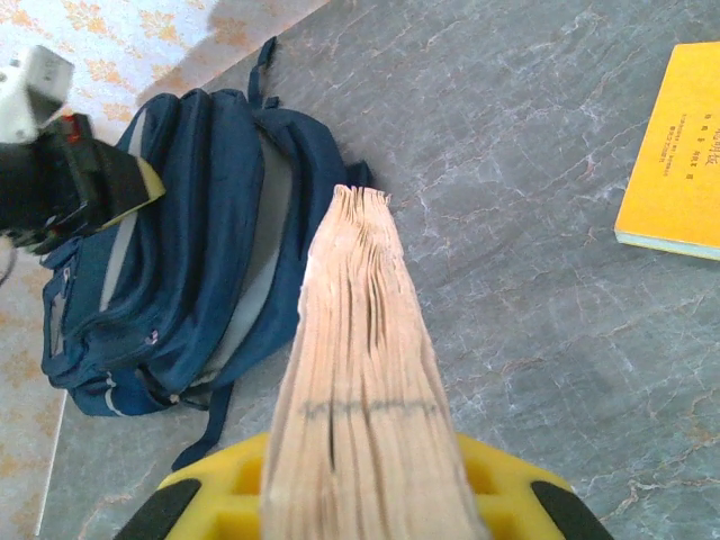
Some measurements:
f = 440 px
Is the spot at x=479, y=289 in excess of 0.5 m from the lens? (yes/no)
No.
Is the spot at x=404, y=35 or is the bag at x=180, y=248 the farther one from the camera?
The spot at x=404, y=35.
